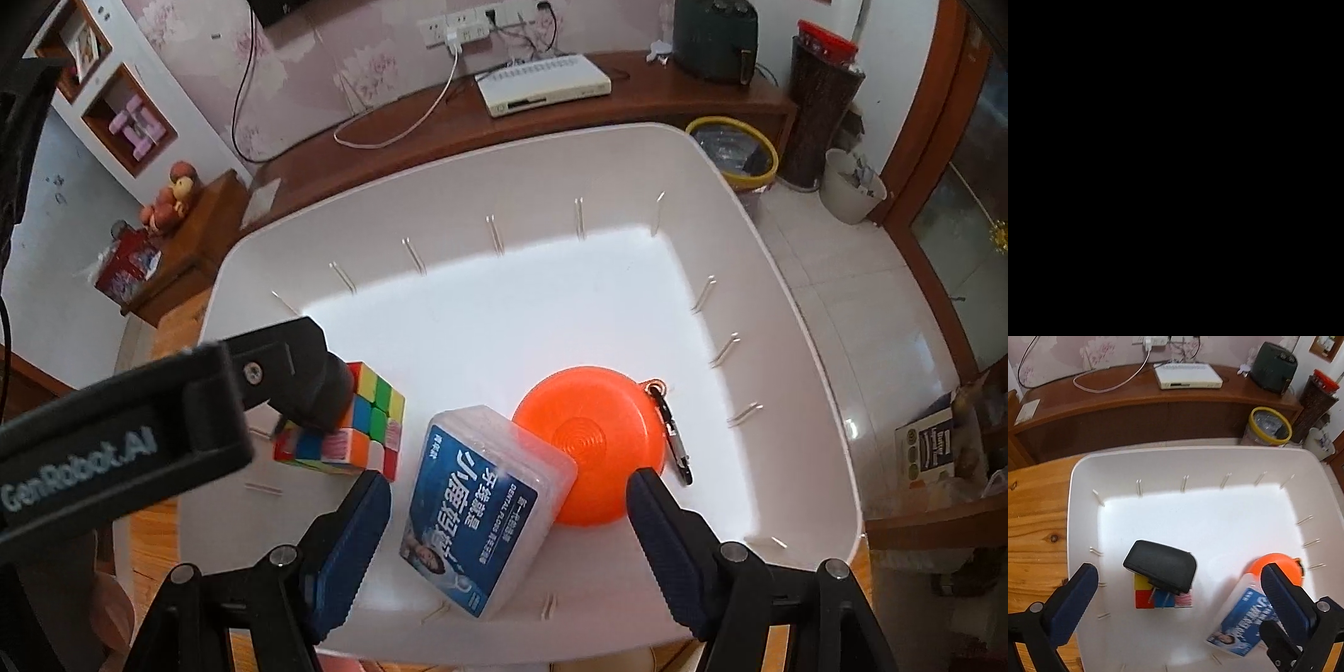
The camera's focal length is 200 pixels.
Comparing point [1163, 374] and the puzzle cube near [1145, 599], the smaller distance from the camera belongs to the puzzle cube near [1145, 599].
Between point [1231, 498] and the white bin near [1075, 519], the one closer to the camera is the white bin near [1075, 519].
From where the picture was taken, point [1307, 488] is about 0.24 m away.
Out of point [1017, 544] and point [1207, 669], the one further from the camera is point [1017, 544].
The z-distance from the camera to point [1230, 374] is 0.99 m.
